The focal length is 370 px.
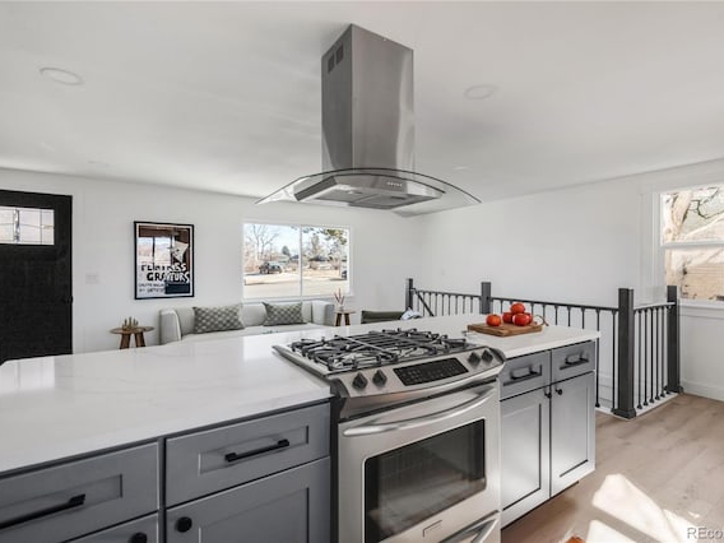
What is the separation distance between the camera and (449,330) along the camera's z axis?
2346mm

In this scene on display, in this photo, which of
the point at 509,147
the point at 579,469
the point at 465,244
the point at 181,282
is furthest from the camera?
the point at 465,244

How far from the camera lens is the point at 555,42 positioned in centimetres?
185

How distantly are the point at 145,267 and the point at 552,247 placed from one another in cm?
557

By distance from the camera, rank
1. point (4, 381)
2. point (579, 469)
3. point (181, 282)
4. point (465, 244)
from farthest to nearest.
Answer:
point (465, 244) > point (181, 282) > point (579, 469) > point (4, 381)

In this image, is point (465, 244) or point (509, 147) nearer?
point (509, 147)

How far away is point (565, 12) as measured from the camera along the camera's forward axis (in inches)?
64.2

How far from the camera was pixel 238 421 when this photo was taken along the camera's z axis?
1089 mm

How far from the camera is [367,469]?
1.27m

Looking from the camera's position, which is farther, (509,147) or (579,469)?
(509,147)

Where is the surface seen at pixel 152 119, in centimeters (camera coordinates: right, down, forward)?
(-159, -116, 281)

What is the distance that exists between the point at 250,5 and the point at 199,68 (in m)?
0.66

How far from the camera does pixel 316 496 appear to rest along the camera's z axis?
1.21 meters

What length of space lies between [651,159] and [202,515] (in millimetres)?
4709

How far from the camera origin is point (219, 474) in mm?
1044

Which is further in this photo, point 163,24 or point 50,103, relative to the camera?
point 50,103

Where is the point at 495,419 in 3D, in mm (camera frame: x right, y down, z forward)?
(591, 659, 1650)

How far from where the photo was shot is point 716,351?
381 centimetres

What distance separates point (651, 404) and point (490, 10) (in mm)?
3920

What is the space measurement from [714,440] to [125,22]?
4692 mm

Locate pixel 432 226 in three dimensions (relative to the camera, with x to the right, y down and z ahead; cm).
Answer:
(137, -88, 720)

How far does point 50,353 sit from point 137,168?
2477 millimetres

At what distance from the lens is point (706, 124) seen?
112 inches
